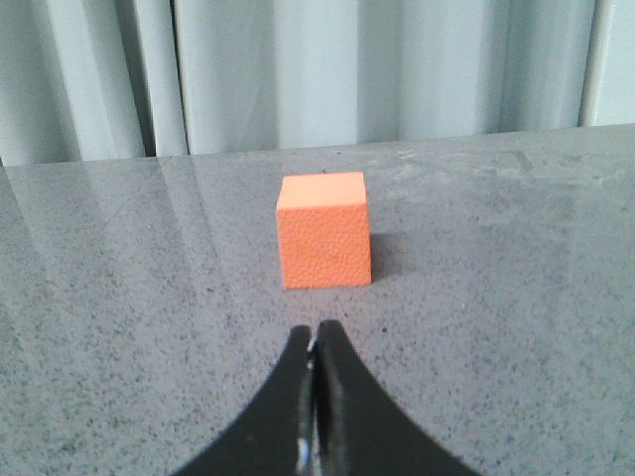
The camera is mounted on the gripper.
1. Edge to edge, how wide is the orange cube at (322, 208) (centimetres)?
5.9 cm
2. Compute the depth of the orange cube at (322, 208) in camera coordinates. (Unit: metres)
0.310 m
